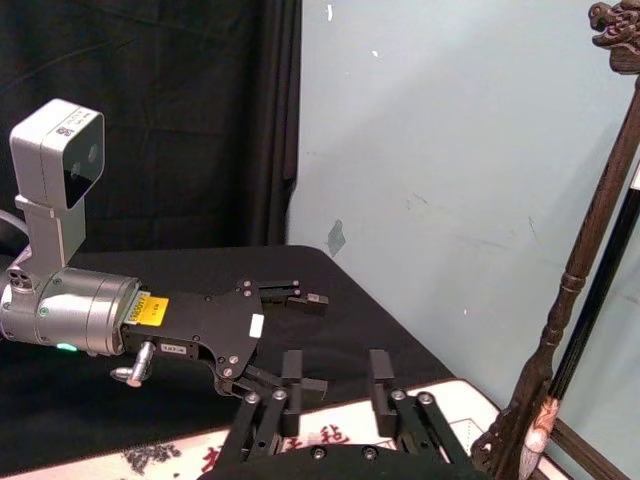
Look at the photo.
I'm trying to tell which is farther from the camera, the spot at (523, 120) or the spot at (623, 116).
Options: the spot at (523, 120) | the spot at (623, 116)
the spot at (523, 120)
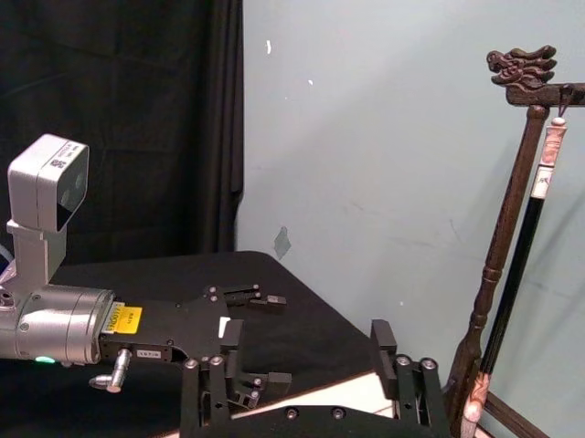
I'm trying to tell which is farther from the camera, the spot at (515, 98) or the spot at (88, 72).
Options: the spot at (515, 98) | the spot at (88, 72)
the spot at (88, 72)
